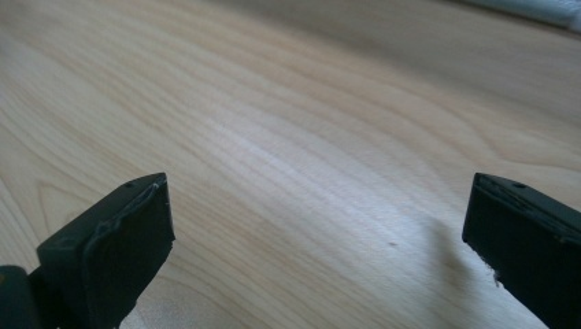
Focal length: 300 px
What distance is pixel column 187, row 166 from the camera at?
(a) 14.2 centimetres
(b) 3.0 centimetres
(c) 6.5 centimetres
a
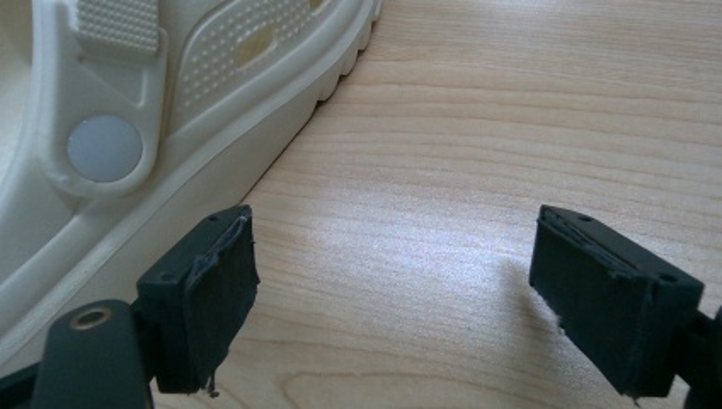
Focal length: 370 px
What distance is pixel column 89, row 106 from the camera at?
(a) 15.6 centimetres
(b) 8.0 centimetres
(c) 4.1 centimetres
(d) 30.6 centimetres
b
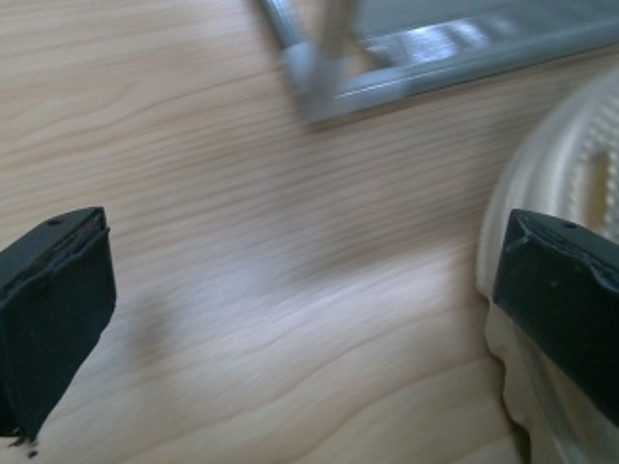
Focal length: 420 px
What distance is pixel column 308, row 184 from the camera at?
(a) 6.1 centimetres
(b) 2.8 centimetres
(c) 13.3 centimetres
c
